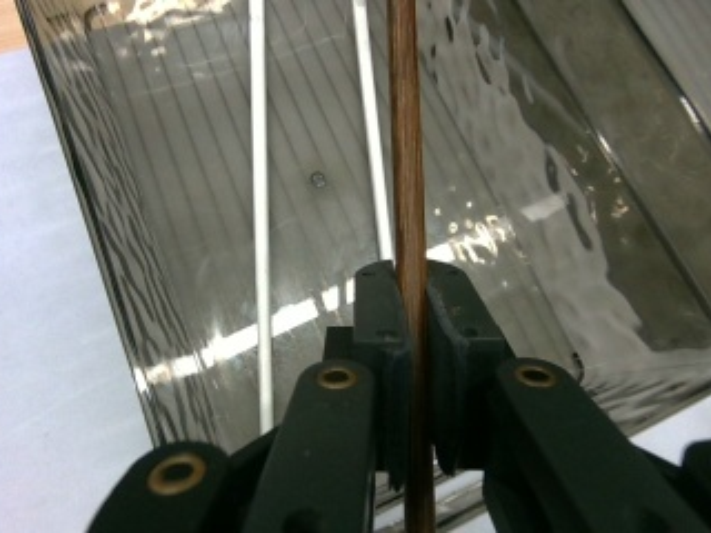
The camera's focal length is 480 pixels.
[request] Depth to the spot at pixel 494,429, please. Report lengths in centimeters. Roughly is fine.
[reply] around 7 cm
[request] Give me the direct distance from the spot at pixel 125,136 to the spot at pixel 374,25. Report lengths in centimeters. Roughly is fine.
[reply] around 13 cm
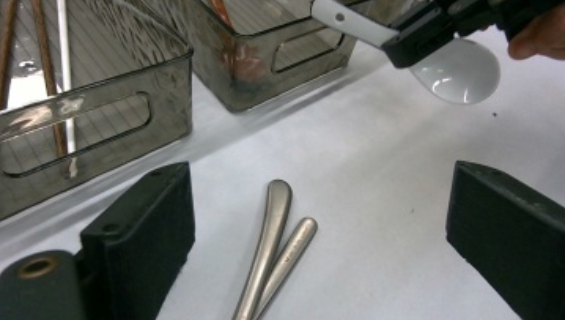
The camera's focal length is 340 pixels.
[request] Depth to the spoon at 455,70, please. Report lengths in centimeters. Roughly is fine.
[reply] around 23 cm
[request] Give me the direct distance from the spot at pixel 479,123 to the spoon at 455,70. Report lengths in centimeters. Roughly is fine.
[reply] around 14 cm
